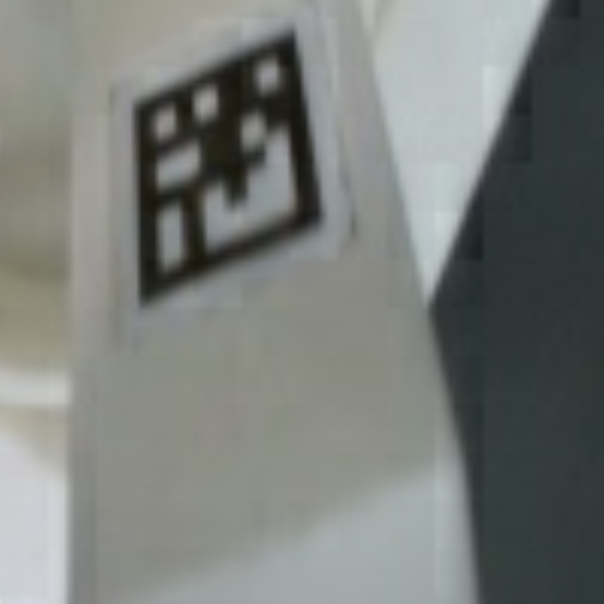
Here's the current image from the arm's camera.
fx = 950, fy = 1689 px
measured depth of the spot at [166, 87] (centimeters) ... 11.6
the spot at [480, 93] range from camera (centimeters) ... 14.8
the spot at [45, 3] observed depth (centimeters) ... 16.0
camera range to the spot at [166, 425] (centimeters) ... 9.3
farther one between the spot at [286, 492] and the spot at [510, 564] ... spot at [510, 564]
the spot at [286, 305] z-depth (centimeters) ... 9.7
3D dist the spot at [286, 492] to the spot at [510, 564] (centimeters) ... 13.1
